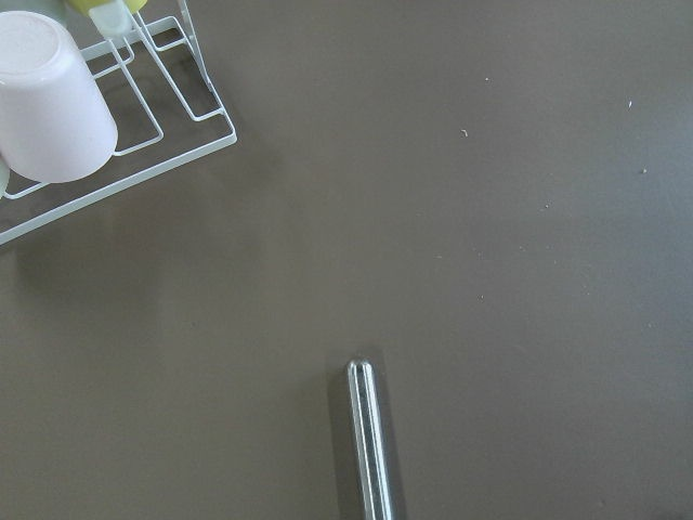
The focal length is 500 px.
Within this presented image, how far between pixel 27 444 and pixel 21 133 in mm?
231

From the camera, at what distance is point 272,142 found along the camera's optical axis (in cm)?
45.4

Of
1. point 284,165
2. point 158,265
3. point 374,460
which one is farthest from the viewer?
point 284,165

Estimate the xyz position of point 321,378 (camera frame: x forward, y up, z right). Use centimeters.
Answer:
(40.8, -9.4, -2.1)

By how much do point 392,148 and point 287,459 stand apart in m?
0.28

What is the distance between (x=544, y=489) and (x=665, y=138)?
355 mm

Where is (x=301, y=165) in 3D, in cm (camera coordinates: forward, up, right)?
(45.2, 8.8, -4.1)

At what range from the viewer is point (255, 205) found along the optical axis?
1.439ft

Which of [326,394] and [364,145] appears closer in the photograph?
[326,394]

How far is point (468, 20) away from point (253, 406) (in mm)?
423

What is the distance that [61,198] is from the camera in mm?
422

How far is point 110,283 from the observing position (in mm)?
411

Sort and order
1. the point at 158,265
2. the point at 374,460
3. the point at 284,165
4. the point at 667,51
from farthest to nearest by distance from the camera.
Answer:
the point at 667,51 > the point at 284,165 > the point at 158,265 > the point at 374,460

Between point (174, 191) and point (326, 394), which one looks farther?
point (174, 191)

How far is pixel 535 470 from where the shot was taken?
0.41 m

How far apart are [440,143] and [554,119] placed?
119mm

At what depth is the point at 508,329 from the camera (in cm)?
43.3

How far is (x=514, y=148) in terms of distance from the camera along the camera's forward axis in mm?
477

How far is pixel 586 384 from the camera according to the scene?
42.8cm

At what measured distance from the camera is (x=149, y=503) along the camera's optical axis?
0.38 metres

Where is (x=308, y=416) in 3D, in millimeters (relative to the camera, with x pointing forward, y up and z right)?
(400, -122, -31)

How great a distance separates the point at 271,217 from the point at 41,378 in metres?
0.22
